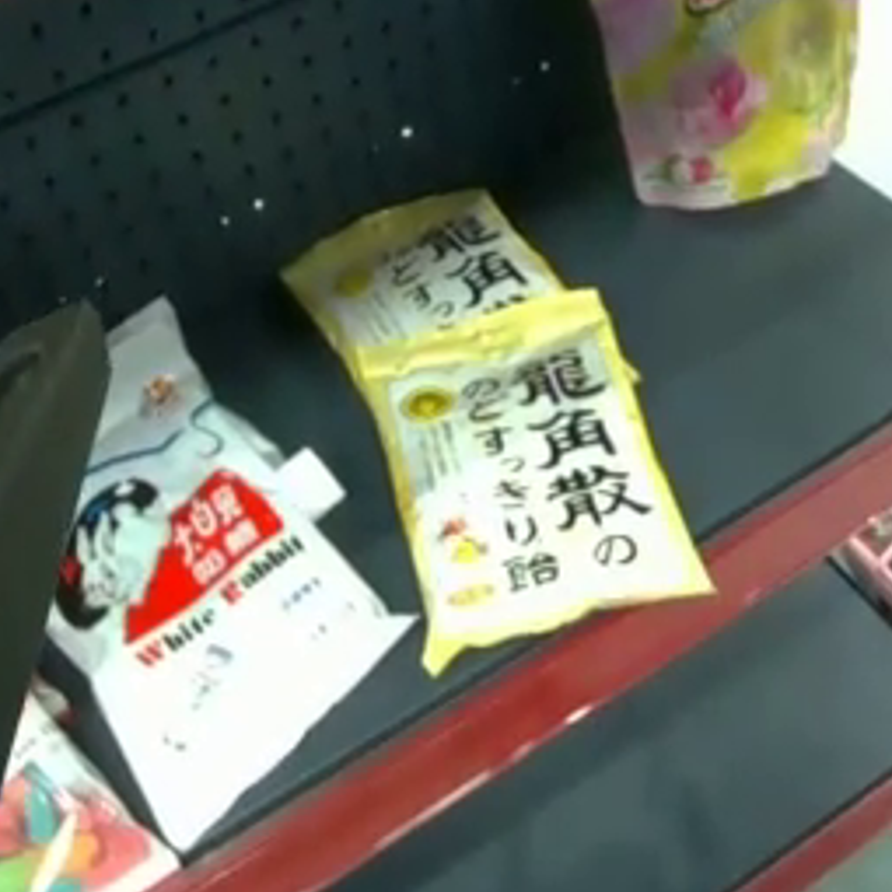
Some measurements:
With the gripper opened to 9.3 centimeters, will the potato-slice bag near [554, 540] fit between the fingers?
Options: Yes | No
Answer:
No
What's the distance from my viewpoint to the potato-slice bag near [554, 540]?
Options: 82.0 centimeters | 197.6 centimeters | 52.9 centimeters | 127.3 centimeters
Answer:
52.9 centimeters
